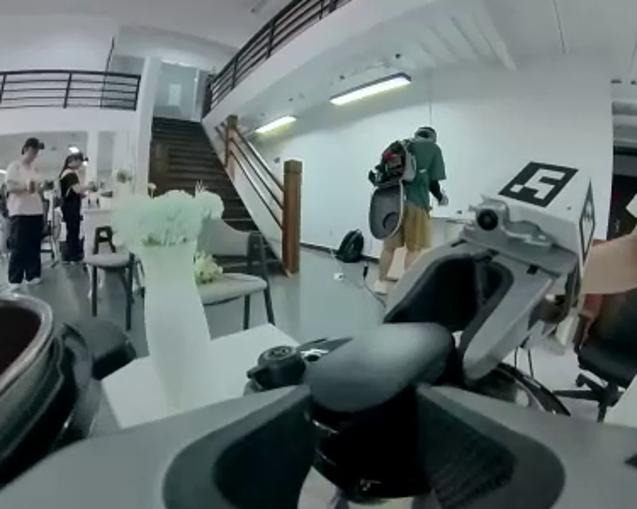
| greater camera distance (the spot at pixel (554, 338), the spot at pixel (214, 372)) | spot at pixel (554, 338) |
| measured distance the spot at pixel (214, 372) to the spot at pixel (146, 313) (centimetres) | 14 |
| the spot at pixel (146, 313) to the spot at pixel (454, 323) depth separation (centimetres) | 11 |
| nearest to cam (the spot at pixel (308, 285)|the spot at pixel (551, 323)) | spot at pixel (551, 323) |
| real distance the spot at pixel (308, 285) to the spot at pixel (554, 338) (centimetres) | 249 |
